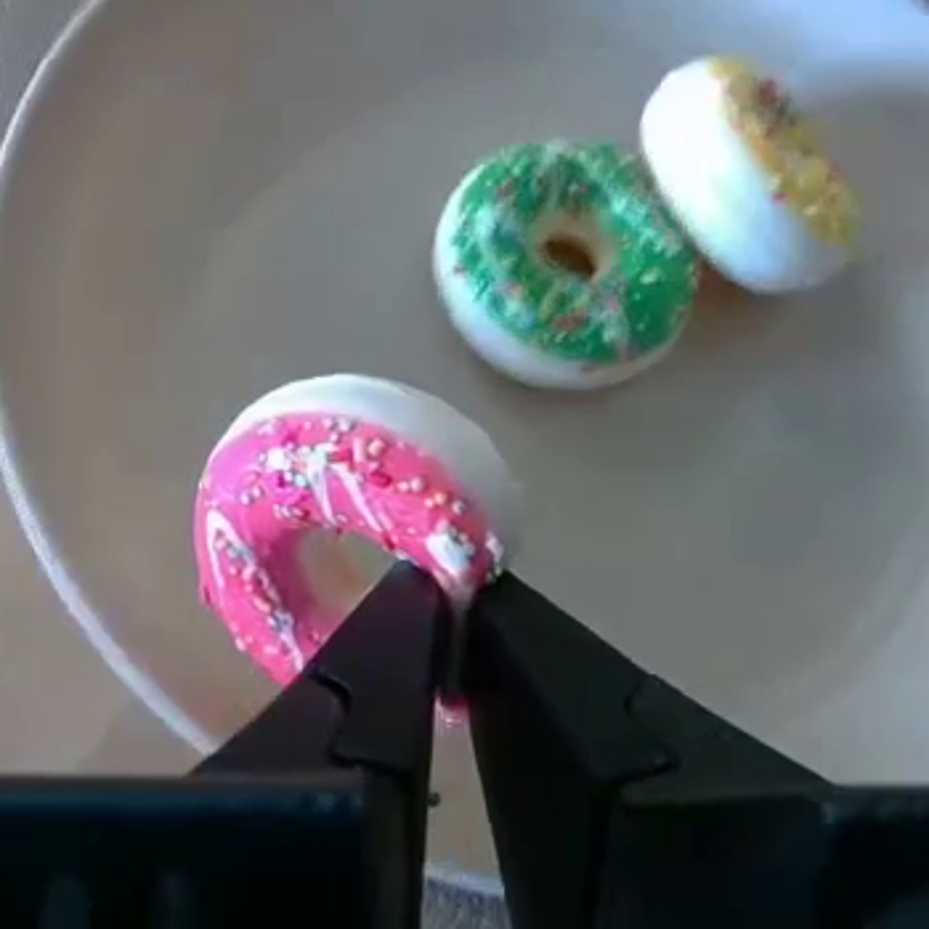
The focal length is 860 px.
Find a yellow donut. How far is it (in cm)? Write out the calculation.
Location: (747, 168)
Endpoints: (676, 71), (815, 284)
Size in pixels = sqrt((815 - 676)**2 + (284 - 71)**2) = 254 px
Actual size ~ 4.7 cm
Depth = focal length * actual size / size in pixels = 860 * 4.7 / 254 = 15.9 cm
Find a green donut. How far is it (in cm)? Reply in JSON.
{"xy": [569, 258], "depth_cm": 15.9}
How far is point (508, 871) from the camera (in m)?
0.083
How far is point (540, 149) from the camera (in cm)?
16.4
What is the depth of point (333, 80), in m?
0.178
